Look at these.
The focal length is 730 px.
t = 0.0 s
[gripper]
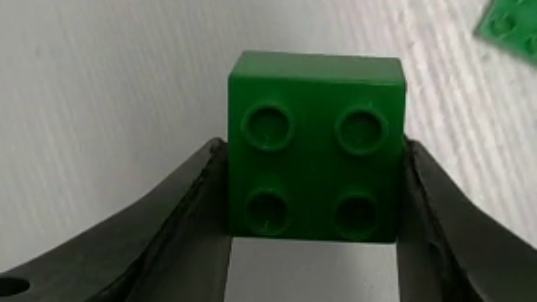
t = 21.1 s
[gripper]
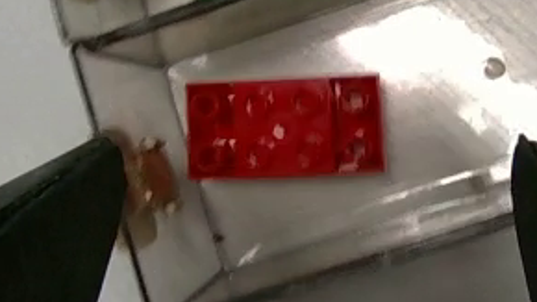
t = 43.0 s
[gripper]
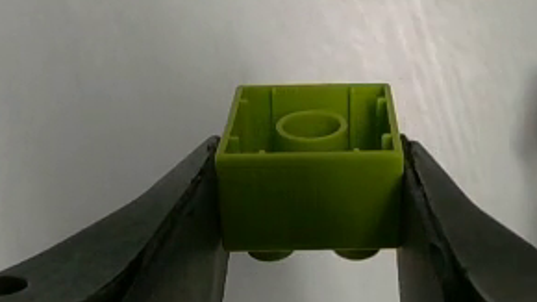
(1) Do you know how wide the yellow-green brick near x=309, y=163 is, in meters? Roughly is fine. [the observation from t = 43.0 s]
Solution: 0.03
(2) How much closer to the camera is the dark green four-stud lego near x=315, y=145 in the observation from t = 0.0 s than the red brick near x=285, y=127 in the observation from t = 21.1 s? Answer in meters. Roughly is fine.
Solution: 0.10
